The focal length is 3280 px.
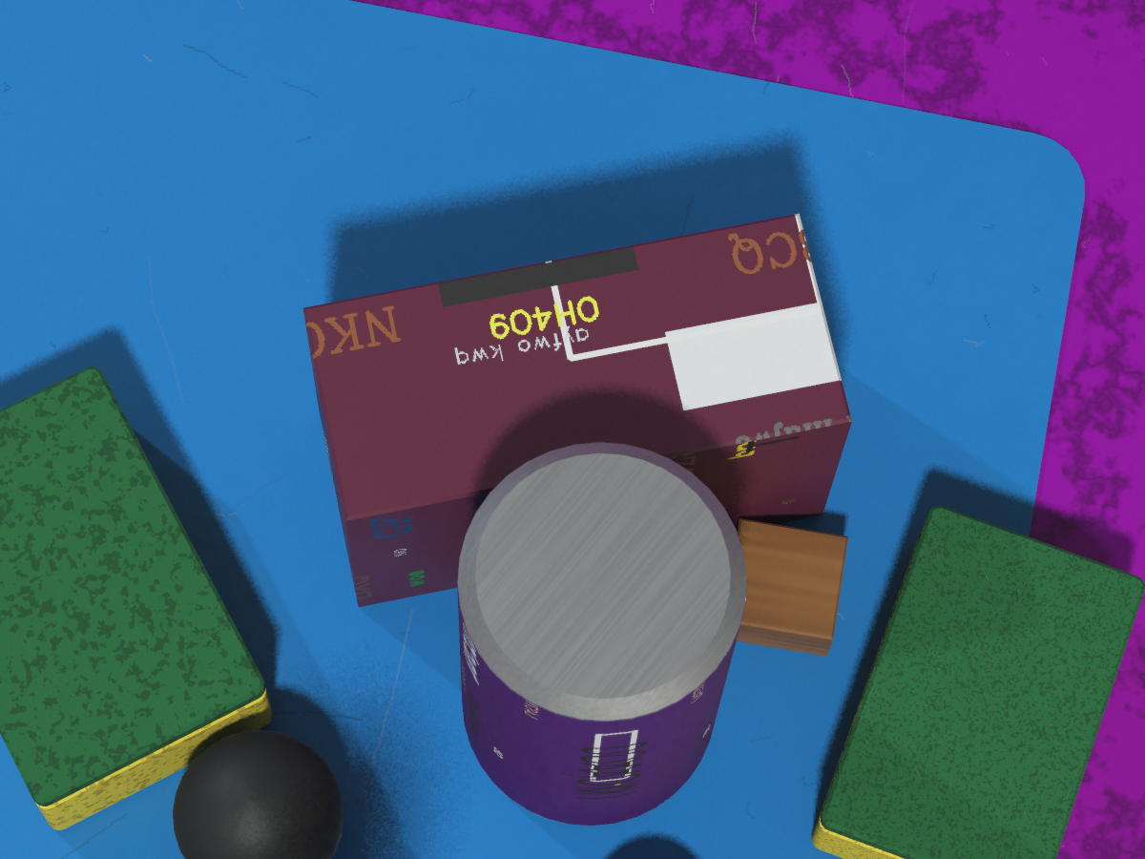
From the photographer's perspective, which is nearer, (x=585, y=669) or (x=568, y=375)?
(x=585, y=669)

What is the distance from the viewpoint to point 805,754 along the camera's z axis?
85.6cm

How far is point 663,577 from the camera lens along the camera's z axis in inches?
29.28

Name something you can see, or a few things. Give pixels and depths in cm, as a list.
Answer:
- can [596,630]: 73.9 cm
- ball [258,801]: 80.5 cm

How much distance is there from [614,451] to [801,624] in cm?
11.6

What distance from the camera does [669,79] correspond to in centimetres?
91.8

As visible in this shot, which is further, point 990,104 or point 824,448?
point 990,104

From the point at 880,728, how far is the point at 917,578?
41 millimetres

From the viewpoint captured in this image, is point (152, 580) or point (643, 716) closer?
point (643, 716)

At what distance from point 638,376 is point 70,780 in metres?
0.173

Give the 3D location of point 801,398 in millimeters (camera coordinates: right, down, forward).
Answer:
(56, -8, 804)

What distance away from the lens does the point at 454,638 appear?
2.835ft

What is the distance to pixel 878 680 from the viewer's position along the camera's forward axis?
831 millimetres

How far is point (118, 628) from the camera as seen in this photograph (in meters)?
0.826

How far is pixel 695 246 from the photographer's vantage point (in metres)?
0.817

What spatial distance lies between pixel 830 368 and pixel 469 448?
0.091 metres

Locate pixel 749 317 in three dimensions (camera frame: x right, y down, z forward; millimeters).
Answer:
(44, -28, 811)

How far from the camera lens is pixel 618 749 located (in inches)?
30.12
